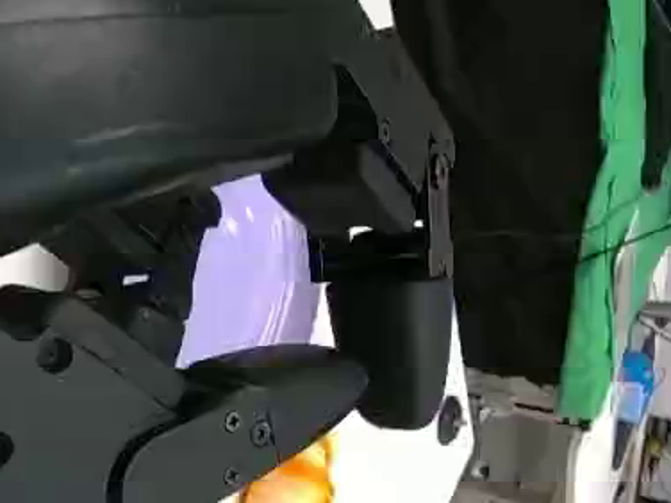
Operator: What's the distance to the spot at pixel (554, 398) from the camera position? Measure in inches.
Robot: 43 in
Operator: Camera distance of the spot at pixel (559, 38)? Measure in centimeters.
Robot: 88 cm
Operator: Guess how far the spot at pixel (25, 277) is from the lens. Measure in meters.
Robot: 0.30 m
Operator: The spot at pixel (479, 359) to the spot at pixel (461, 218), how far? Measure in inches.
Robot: 9 in
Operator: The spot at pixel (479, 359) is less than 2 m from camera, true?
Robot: Yes
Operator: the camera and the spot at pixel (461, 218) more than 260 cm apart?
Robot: No
